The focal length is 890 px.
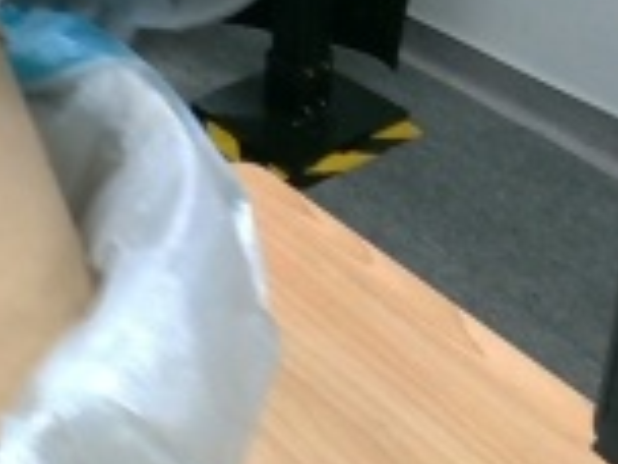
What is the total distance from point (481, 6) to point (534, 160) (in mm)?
322

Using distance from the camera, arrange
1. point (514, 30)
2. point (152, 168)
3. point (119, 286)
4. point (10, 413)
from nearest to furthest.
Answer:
point (10, 413) → point (119, 286) → point (152, 168) → point (514, 30)

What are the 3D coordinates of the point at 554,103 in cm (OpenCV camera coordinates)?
(43.7, -23.4, 170.0)

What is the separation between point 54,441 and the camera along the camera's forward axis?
13.2cm

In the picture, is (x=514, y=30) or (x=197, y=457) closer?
(x=197, y=457)

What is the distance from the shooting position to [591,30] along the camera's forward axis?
1.596 metres

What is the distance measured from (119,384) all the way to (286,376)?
320mm

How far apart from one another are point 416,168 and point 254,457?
4.063 feet

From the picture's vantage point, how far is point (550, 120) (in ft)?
5.638

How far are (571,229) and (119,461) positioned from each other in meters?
1.441

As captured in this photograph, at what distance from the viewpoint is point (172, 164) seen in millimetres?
190

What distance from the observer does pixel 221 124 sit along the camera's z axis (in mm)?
1697

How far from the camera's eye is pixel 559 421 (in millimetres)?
449

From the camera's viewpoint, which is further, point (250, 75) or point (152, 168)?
point (250, 75)

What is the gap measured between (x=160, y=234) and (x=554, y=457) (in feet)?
1.036

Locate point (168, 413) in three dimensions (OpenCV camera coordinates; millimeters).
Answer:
(-24, 31, 147)

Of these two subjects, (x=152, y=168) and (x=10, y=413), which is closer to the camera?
(x=10, y=413)

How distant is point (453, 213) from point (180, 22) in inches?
52.97

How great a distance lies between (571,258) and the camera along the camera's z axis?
145.5cm

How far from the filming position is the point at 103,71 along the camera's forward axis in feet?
0.708

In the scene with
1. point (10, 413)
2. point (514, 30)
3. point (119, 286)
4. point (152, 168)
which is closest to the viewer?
point (10, 413)

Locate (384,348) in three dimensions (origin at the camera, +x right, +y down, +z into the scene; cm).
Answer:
(3.7, 6.1, 47.7)

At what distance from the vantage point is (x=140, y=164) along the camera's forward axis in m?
0.197
